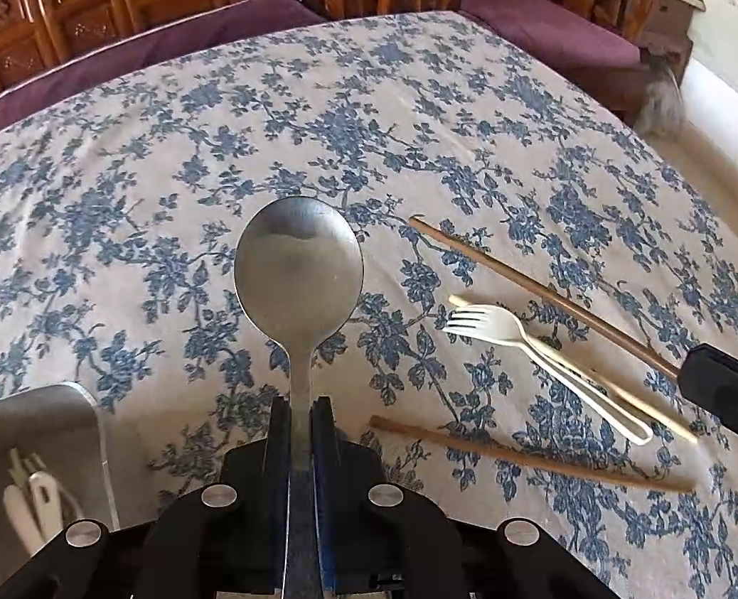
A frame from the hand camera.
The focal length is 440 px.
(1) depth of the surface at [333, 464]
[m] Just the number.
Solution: 0.090
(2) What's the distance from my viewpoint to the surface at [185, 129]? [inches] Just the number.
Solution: 14.7
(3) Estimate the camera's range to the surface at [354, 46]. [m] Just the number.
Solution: 0.487
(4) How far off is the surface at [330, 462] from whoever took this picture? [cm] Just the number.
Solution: 9.1
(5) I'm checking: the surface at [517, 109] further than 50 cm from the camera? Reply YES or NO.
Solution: NO.
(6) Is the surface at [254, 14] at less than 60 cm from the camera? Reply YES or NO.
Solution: NO.
